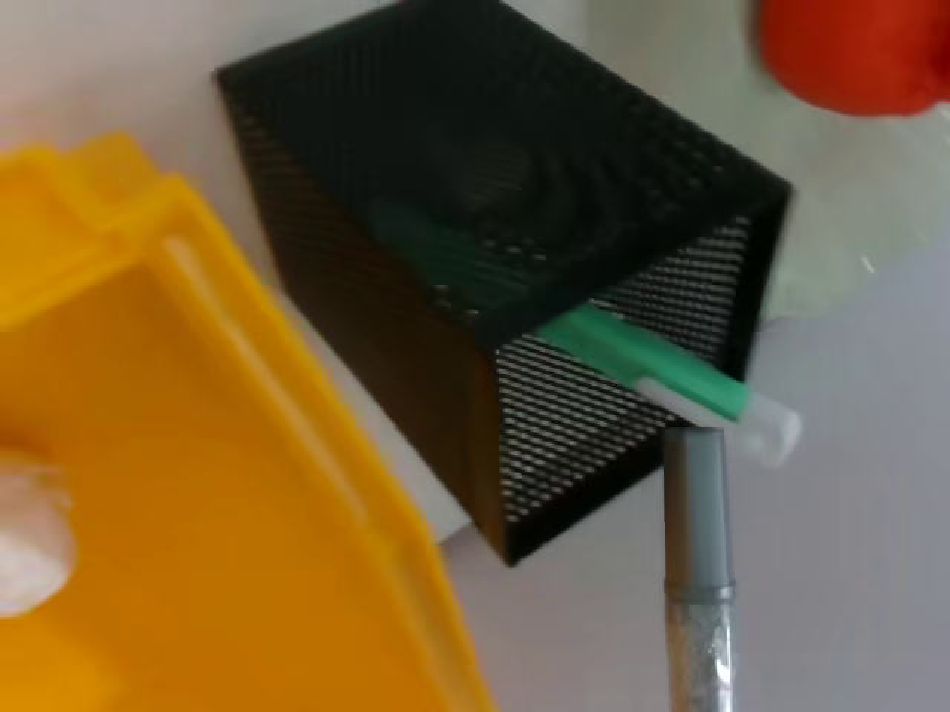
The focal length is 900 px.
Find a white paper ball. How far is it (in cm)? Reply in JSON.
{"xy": [20, 542], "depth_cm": 20.8}
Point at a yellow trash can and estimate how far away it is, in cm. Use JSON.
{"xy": [195, 519], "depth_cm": 28.8}
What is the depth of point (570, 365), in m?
0.23
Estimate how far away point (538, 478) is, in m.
0.21
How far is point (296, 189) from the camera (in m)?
0.19
